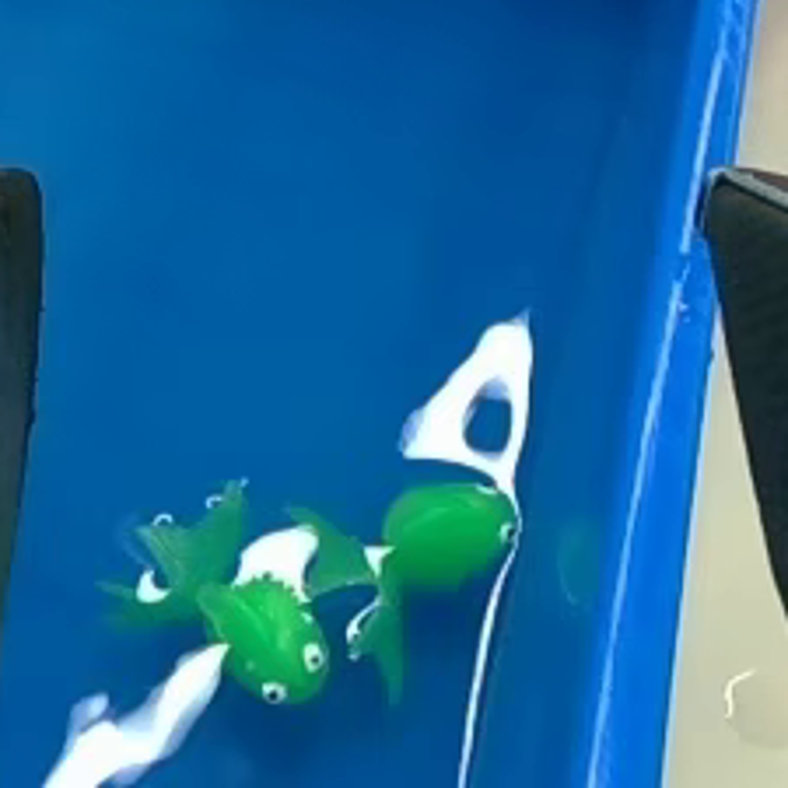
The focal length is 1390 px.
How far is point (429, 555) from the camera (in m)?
0.207
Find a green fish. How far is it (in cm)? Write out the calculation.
Location: (257, 614)
Opposite edges: (161, 518), (277, 702)
Span in pixels = √((277 − 161)² + (702 − 518)²) = 218 px
True span ≈ 3.4 cm
Distance from the camera = focal length × true span / span in pixels = 1390 × 3.4 / 218 = 21.7 cm
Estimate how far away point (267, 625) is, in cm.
19.8
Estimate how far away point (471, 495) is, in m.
0.214
